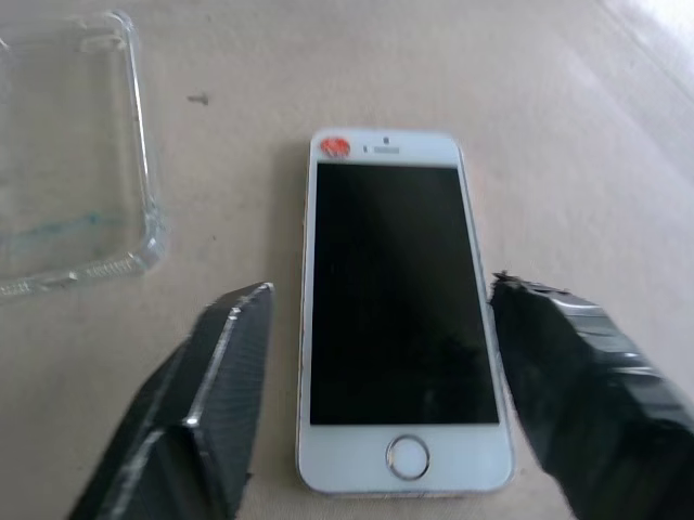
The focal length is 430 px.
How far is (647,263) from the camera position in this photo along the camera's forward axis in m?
0.147

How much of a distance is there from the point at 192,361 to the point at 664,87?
0.762 ft

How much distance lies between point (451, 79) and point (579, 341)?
15.0 centimetres

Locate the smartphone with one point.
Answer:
[395, 315]

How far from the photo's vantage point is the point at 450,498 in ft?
0.355

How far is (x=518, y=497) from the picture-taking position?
0.109 metres

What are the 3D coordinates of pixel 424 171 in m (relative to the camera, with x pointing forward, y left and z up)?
(0.152, -0.029, 0.031)

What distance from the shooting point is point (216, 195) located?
0.152 metres

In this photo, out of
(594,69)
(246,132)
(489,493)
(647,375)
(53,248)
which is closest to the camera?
(647,375)

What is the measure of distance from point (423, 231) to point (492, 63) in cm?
10.4

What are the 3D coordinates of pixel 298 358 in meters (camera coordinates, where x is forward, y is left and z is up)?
(0.126, 0.013, -0.029)

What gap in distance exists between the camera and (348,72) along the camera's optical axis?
18.8cm

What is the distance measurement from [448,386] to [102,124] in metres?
0.154

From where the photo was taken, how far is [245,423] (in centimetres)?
7.9

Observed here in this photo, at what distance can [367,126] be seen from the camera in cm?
17.3

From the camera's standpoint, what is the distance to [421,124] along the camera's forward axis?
17.4 cm

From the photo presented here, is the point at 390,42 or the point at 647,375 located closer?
the point at 647,375
